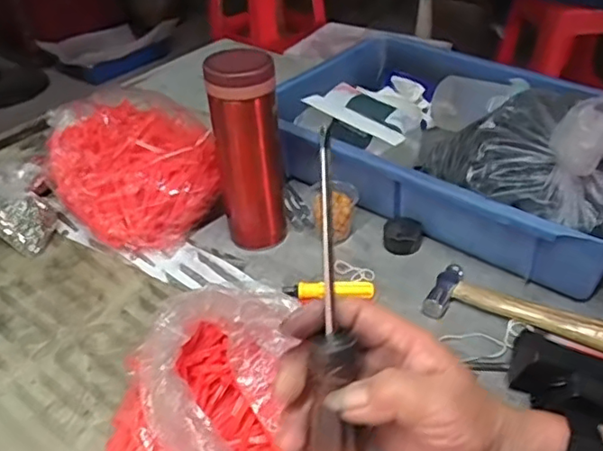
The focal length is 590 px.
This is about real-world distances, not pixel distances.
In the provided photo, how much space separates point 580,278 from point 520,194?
0.093 meters

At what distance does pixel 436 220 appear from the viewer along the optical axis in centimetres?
57.2

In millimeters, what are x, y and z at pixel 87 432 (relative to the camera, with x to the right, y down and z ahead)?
(-154, 151, 434)

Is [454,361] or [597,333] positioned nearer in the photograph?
[454,361]

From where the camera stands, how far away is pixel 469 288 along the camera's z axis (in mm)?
517

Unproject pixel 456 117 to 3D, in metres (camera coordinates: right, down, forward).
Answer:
(0.205, -0.142, 0.771)

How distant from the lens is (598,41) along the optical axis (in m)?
1.753

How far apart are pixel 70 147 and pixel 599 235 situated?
516 mm

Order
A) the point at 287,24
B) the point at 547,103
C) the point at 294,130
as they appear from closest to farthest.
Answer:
1. the point at 547,103
2. the point at 294,130
3. the point at 287,24

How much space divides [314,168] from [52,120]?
0.292 m

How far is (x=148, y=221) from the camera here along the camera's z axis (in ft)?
1.916

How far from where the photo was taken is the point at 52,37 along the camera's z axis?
101.73 inches

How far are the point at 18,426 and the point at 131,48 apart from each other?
243.5 centimetres

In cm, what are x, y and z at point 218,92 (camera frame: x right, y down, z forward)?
(-6.9, -11.2, 50.9)

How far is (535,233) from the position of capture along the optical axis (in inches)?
19.16

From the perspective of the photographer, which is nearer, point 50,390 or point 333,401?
point 333,401

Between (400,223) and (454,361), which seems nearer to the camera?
(454,361)

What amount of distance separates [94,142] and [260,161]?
192mm

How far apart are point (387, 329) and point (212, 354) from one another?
0.663ft

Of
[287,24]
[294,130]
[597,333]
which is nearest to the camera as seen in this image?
[597,333]

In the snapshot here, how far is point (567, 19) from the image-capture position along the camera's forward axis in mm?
1693

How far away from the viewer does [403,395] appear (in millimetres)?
256

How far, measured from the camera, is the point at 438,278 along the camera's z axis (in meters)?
0.546
